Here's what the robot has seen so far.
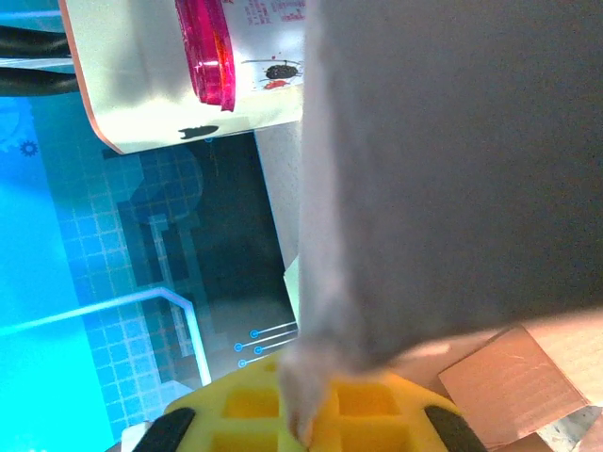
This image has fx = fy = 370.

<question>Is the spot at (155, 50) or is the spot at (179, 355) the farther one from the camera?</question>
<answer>The spot at (179, 355) is more distant.</answer>
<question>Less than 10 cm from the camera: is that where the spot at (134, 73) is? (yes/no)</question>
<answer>No.</answer>
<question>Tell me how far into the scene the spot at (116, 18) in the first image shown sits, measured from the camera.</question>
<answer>Depth: 29.5 cm.</answer>
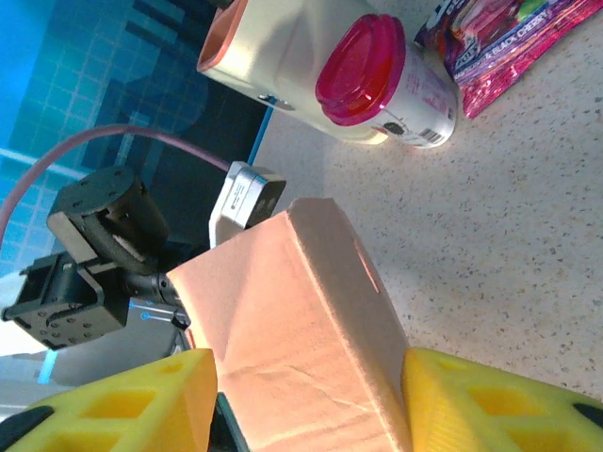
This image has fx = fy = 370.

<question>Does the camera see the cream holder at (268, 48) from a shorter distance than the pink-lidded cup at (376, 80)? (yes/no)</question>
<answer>No.</answer>
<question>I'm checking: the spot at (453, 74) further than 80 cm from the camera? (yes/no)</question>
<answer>No.</answer>
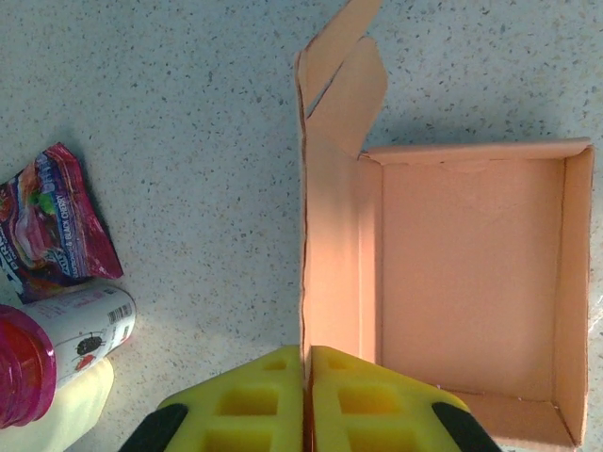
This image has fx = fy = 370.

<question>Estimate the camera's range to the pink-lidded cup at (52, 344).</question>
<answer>That's 26.6 cm.</answer>
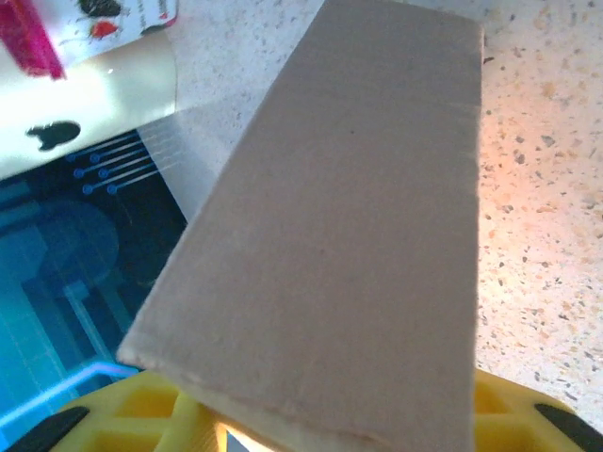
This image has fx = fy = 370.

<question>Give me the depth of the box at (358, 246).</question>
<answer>I'd say 6.8 cm.</answer>
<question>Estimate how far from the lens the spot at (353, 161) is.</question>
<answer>Maybe 7.8 cm.</answer>
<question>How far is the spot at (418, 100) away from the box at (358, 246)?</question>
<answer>Approximately 4.2 cm.</answer>
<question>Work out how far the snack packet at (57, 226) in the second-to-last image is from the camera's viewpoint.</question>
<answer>The camera is 31.7 cm from the snack packet at (57, 226) in the second-to-last image.</answer>
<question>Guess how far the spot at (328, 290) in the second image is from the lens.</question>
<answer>Roughly 9.3 cm from the viewpoint.</answer>
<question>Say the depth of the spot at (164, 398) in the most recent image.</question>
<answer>Close to 7.2 cm.</answer>
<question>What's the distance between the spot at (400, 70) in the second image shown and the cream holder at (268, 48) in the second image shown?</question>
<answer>I get 12.3 cm.</answer>
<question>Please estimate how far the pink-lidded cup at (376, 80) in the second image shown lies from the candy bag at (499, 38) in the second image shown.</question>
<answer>Around 10.2 cm, point to point.</answer>
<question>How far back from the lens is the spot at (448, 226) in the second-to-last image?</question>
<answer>The camera is 21.8 cm from the spot at (448, 226) in the second-to-last image.</answer>
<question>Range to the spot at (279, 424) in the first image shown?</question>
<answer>Maybe 5.9 cm.</answer>
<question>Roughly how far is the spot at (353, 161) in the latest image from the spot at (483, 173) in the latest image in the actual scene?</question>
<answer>Roughly 6.8 cm.</answer>
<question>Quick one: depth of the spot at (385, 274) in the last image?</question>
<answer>The camera is 6.5 cm from the spot at (385, 274) in the last image.</answer>
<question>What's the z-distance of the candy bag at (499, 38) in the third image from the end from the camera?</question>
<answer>About 28.2 cm from the camera.</answer>
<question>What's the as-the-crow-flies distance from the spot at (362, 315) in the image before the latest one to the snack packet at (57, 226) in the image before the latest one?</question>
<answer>Around 27.5 cm, point to point.</answer>
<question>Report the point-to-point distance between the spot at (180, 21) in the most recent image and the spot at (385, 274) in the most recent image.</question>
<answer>They're about 29.8 cm apart.</answer>
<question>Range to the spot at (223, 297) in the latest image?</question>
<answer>6.2 cm, roughly.</answer>
